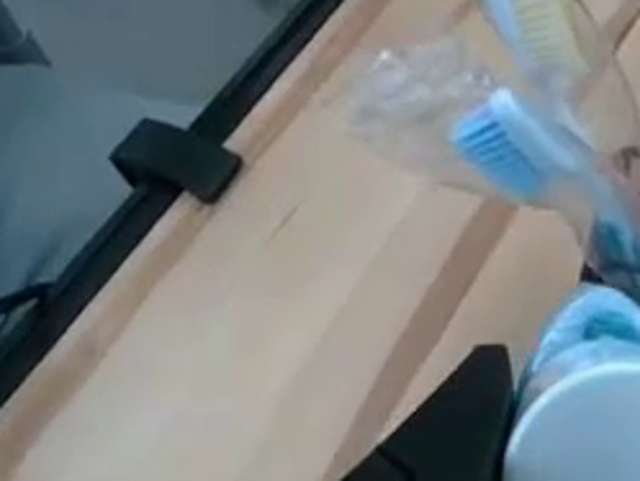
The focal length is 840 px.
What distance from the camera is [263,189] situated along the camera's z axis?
0.390 metres

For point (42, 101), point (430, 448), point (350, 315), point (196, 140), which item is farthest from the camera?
point (42, 101)

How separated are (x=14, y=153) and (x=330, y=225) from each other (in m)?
0.406

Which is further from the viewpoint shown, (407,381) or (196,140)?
(196,140)

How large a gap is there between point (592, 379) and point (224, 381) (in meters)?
0.286

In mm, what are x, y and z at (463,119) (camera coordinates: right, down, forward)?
(26, -22, 151)

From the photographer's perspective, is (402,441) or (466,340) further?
(466,340)

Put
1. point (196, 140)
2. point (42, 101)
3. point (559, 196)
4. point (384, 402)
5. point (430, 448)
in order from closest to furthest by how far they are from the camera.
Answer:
point (430, 448)
point (559, 196)
point (384, 402)
point (196, 140)
point (42, 101)

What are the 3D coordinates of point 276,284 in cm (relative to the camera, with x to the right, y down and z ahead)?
(-1.6, 1.8, 36.3)

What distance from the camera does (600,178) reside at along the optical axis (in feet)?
0.552

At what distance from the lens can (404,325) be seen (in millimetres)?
338

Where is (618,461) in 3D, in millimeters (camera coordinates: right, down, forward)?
(26, 20, 70)

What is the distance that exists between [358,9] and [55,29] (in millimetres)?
1397

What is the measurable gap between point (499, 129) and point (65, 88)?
24.96 inches

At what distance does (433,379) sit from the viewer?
0.322 metres

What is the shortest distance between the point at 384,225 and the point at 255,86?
10.7 cm

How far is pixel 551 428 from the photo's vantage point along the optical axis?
0.234 feet

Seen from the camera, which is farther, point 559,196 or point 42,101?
point 42,101

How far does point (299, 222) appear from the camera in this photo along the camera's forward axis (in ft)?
1.234

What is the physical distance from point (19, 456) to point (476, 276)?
0.622 ft

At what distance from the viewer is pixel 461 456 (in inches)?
2.86

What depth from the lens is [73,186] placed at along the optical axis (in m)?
0.670

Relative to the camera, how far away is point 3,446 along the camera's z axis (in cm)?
35.9
